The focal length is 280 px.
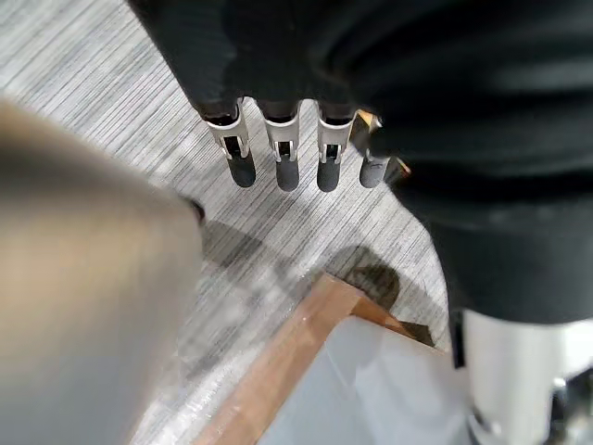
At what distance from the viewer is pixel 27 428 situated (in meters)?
0.104

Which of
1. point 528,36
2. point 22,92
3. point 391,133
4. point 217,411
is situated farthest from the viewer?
point 217,411

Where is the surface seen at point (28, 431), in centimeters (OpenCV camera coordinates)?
(-10.6, 7.7, 10.4)

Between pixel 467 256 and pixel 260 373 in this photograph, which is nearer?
pixel 467 256

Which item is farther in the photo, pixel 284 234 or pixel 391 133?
pixel 284 234

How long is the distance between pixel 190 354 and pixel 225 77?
23.59 inches

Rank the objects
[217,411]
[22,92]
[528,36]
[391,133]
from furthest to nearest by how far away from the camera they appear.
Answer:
[217,411]
[22,92]
[391,133]
[528,36]

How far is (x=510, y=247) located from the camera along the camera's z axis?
5.0cm

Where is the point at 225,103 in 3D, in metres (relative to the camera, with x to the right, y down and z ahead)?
(-0.029, -0.047, 0.103)

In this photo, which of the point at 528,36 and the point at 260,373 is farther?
the point at 260,373

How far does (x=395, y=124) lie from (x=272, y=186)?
543mm

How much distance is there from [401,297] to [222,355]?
44.3 centimetres

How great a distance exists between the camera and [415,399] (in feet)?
0.891

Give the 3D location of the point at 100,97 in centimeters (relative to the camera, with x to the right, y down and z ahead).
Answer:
(-36.6, -24.0, 50.2)

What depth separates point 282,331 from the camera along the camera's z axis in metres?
0.616

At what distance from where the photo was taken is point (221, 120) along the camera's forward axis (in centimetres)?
12.2

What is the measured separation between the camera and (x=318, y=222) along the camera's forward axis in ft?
2.053

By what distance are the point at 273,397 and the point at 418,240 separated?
1.596 feet

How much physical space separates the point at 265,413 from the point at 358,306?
0.242 meters

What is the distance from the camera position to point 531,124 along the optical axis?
0.043 meters

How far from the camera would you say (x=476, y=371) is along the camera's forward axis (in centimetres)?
6.7

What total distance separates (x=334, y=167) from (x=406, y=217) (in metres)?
0.570

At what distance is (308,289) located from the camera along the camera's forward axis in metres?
0.630
